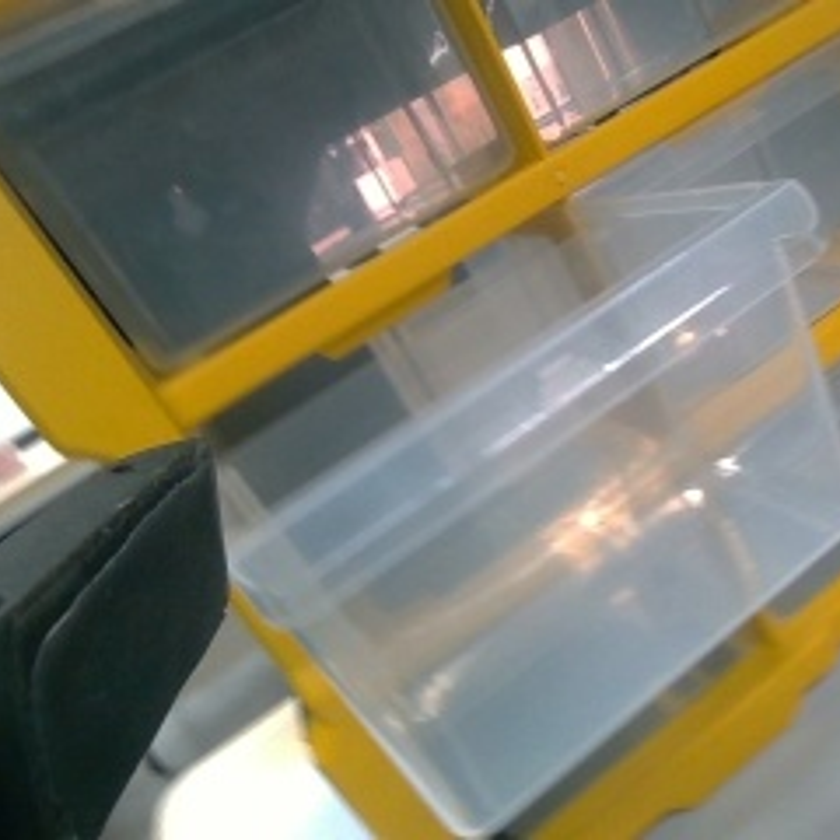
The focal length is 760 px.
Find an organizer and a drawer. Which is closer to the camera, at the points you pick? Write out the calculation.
Organizer: pixel (411, 243), depth ≈ 19.9 cm
Drawer: pixel (509, 568), depth ≈ 15.1 cm
Compare the depths: 15.1 < 19.9
Answer: drawer
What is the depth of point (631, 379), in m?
0.13
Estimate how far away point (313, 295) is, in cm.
19.2
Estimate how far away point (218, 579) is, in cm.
8.9
